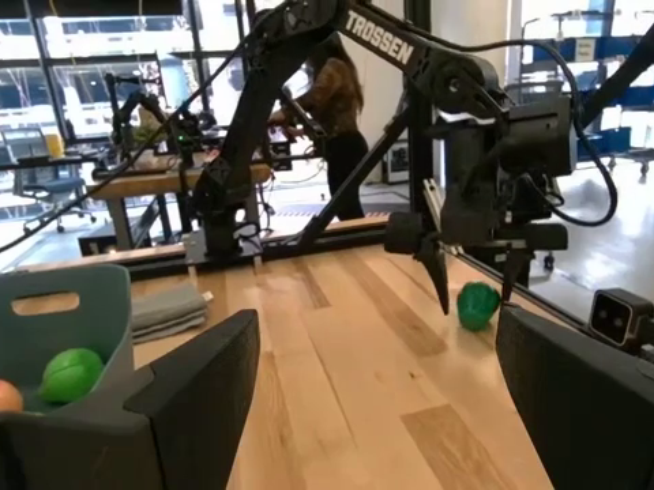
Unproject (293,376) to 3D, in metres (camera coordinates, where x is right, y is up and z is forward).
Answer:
(-0.033, -0.130, 0.434)

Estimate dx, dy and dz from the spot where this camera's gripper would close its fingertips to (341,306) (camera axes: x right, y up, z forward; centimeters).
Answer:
(0.7, -6.1, 46.8)

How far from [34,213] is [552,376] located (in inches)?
161.07

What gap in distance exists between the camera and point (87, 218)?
3.442m

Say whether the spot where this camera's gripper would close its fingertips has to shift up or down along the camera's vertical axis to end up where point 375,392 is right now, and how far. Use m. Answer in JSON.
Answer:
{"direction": "down", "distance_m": 0.115}

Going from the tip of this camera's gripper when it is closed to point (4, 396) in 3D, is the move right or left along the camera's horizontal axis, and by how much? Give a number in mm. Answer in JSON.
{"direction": "left", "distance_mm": 277}

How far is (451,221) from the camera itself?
44.6 cm

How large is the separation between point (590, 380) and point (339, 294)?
548 millimetres

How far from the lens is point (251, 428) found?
14.46 inches

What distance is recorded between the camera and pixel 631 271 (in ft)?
8.787

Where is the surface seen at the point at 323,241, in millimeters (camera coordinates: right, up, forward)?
(-6, 6, 800)

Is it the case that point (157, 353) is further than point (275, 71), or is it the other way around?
point (275, 71)

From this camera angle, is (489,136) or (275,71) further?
(275,71)

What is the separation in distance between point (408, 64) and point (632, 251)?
322.4 cm

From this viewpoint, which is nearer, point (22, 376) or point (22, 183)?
point (22, 376)

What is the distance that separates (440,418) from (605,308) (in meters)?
0.212

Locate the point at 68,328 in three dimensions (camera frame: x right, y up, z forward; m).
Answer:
(-0.257, -0.083, 0.439)

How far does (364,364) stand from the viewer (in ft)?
1.465

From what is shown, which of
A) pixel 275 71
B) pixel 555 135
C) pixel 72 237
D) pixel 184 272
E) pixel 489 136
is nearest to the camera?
pixel 555 135

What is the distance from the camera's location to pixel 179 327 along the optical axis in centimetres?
54.7

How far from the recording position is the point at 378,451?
0.332 meters

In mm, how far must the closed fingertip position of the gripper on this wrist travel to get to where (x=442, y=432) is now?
281

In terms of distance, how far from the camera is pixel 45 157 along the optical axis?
10.647 ft

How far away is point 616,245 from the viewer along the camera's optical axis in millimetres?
3117

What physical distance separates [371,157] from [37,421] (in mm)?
767

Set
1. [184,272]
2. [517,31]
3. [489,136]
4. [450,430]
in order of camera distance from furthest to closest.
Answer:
[517,31] > [184,272] > [489,136] > [450,430]

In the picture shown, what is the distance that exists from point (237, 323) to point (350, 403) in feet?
1.052
